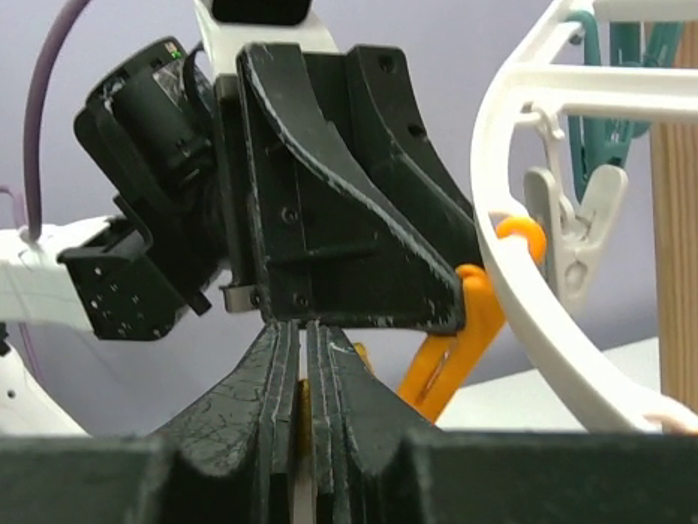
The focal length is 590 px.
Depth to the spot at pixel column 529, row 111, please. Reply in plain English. Around 6.6 inches.
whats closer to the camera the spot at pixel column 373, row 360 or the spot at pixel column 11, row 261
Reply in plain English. The spot at pixel column 11, row 261 is closer to the camera.
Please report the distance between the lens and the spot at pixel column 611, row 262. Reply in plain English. It's about 30.0 inches away.
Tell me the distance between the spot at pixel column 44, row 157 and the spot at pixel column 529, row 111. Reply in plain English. It comes to 24.4 inches.
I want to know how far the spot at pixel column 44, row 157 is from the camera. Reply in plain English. The depth is 25.2 inches.
